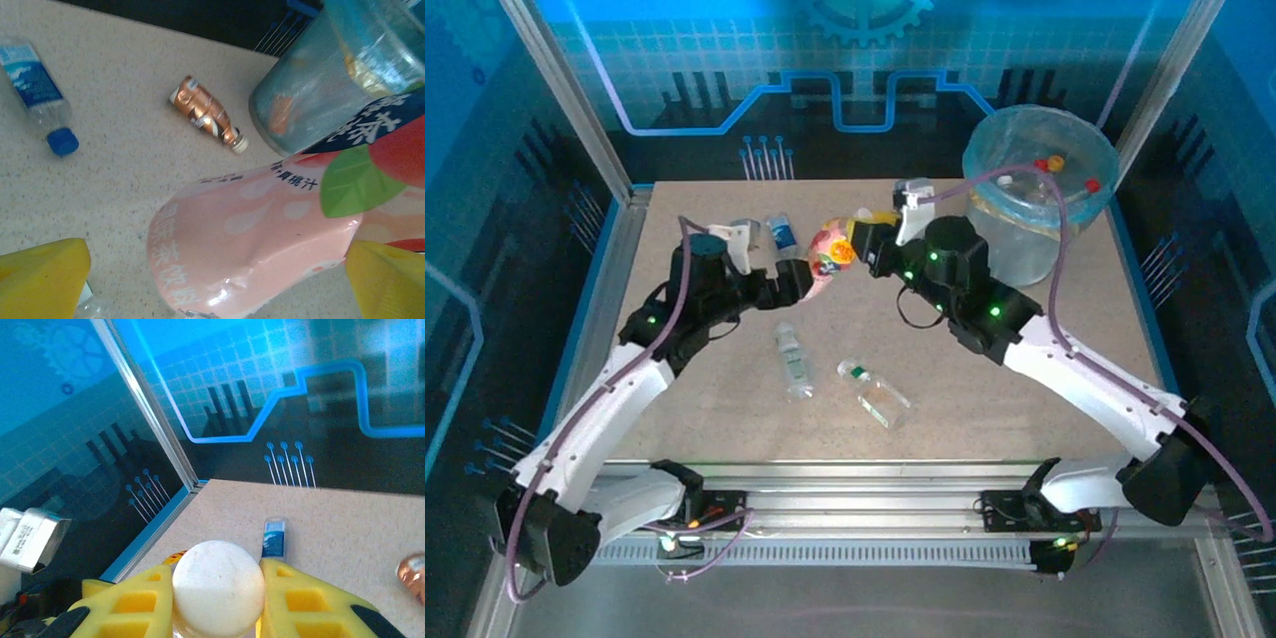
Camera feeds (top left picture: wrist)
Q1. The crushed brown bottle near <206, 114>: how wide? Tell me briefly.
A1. Something like 5.4 centimetres.

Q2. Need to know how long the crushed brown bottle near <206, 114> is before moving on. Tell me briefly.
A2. Somewhere around 16.4 centimetres.

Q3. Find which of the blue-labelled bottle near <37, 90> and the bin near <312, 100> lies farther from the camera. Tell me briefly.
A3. The bin.

